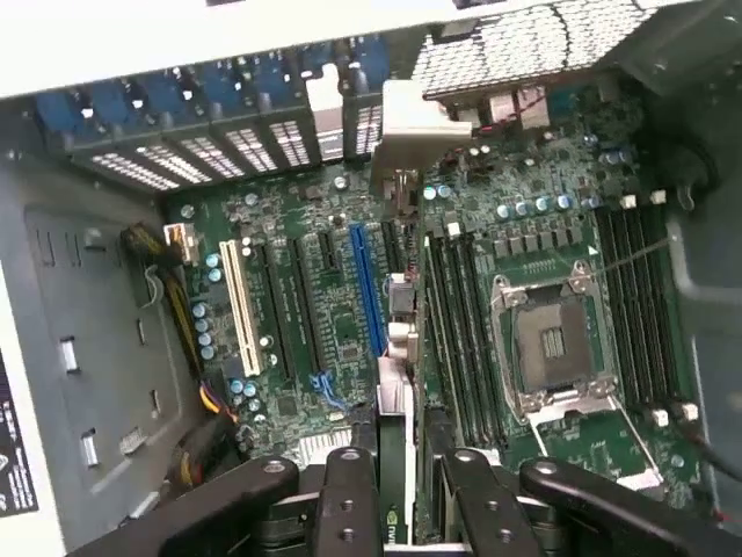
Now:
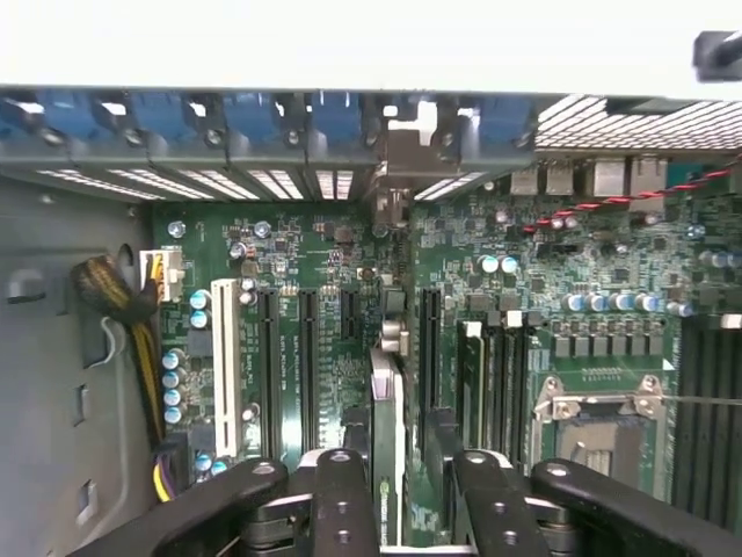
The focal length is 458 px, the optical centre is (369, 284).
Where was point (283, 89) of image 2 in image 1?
[229, 59]
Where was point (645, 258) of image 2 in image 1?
[554, 168]
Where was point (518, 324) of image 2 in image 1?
[458, 232]
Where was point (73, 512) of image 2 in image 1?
[147, 407]
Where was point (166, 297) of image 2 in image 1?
[188, 257]
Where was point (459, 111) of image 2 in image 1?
[350, 65]
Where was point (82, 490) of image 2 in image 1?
[150, 395]
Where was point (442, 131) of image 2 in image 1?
[341, 80]
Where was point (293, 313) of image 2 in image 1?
[286, 260]
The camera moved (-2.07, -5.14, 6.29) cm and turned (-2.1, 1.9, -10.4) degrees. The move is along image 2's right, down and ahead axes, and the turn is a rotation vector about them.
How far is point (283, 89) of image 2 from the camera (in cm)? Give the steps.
In image 1: (229, 59)
Lens distortion: small
With the camera's turn undone = (229, 59) rotated by (2.1, -1.9, 10.4) degrees = (255, 12)
Disparity in y = 12 - 89 = -77 px
Pixels from centre = 12 - 284 = -272 px
Depth = (focal length * move down - pixels from centre * move ahead) / disparity = (458 * (-5.14) - (-272) * 6.29) / (-77) = (-2354.12 - (-1710.88)) / (-77) = -643.24 / (-77) = 8.4 cm
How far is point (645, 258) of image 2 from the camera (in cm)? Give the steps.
In image 1: (554, 168)
Lens distortion: small
With the camera's turn undone = (554, 168) rotated by (2.1, -1.9, 10.4) degrees = (557, 186)
Disparity in x = 557 - 645 = -88 px
Pixels from centre = 557 - 369 = 188 px
Depth = (focal length * move right - pixels from centre * move ahead) / disparity = (458 * (-2.07) - 188 * 6.29) / (-88) = (-948.06 - 1182.52) / (-88) = -2130.58 / (-88) = 24.2 cm
